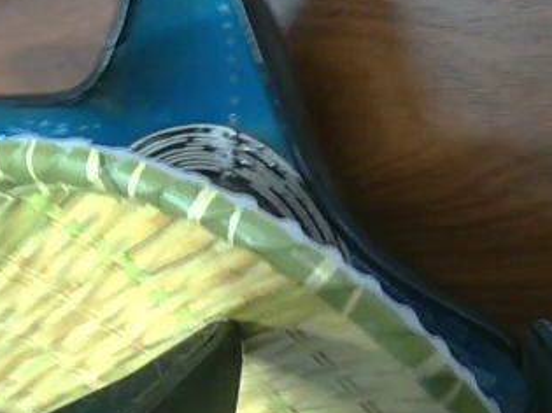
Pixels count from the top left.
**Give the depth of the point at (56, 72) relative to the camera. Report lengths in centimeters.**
Its depth is about 26.5 centimeters.

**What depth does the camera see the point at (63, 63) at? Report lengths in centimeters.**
Estimated at 26.2 centimeters.

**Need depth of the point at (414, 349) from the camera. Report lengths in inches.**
It's 4.6 inches away.

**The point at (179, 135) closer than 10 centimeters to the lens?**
nope

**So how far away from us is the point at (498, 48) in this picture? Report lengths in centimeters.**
Somewhere near 16.8 centimeters.

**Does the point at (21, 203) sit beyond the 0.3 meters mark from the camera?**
nope

